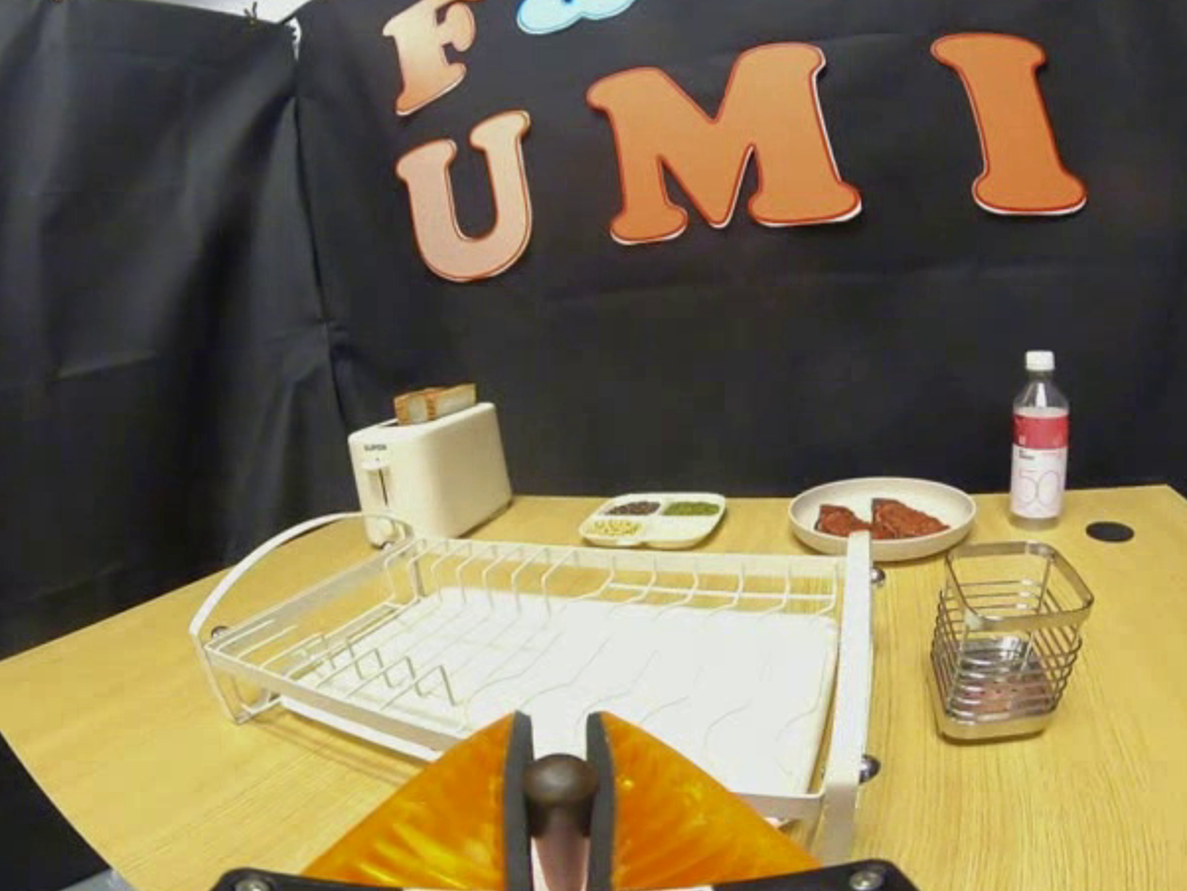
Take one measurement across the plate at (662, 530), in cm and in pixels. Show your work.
Real size ≈ 15.3 cm
Edges: (585, 520), (719, 520)
Size in the image = 719 - 585 = 134 px
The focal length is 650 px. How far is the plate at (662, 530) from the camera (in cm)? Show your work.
Distance = focal length * real size / size in the image = 650 * 15.3 / 134 = 74.2 cm
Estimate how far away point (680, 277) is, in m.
0.83
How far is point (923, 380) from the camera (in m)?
0.70
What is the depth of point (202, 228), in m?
1.00
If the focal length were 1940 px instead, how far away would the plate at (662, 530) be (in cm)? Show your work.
Distance = focal length * real size / size in the image = 1940 * 15.3 / 134 = 221.5 cm
